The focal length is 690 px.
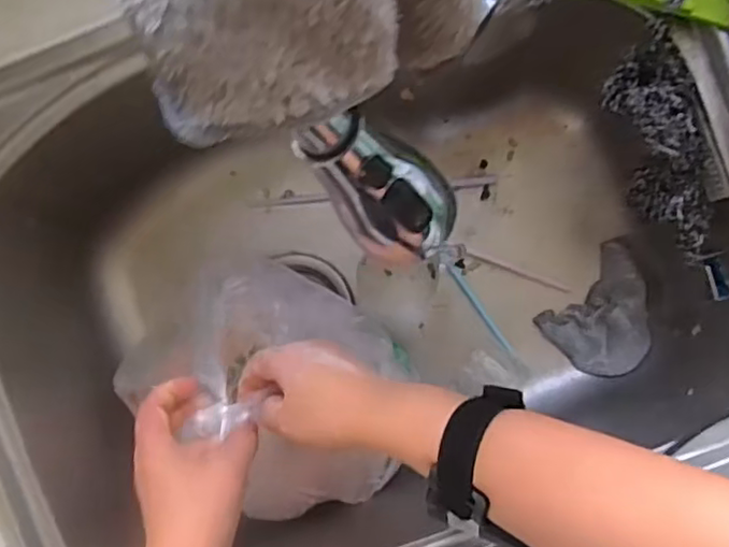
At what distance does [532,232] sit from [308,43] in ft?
1.729

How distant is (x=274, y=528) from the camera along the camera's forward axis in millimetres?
559

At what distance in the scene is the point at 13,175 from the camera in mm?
495

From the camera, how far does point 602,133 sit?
0.620 m

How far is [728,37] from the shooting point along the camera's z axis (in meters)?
0.449

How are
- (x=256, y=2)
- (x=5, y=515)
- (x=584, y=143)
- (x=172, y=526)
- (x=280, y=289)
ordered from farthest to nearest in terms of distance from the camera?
(x=584, y=143)
(x=280, y=289)
(x=5, y=515)
(x=172, y=526)
(x=256, y=2)

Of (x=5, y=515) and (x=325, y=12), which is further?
(x=5, y=515)

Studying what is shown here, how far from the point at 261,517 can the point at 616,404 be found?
310 millimetres

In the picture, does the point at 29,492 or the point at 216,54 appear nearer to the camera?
the point at 216,54

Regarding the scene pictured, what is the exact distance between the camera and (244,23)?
0.525 feet

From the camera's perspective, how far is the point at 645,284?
0.614m

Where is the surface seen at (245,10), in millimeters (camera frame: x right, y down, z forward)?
(-26, -58, 158)

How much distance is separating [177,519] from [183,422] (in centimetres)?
9.5

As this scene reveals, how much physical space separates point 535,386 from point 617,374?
0.075 meters

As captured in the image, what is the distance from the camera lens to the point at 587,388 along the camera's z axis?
2.008 feet

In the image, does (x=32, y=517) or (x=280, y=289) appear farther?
(x=280, y=289)

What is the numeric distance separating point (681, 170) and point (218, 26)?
0.402 meters

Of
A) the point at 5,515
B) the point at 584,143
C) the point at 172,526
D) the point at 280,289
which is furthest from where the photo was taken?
the point at 584,143

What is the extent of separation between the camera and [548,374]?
65.1 centimetres

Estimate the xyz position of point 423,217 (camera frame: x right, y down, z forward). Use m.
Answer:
(0.024, -0.023, 0.288)

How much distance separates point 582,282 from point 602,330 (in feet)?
0.164

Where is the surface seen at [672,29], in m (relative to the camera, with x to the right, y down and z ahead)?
(0.205, -0.162, 0.470)

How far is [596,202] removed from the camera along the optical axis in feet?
2.090
